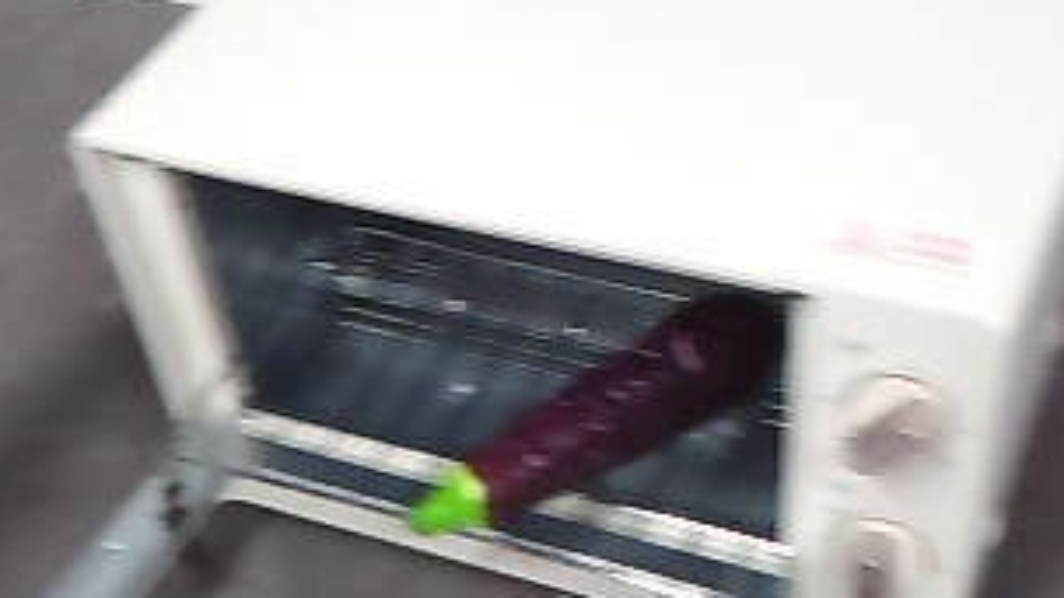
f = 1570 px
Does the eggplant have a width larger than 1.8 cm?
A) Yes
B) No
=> A
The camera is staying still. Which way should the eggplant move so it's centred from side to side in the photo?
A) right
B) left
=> B
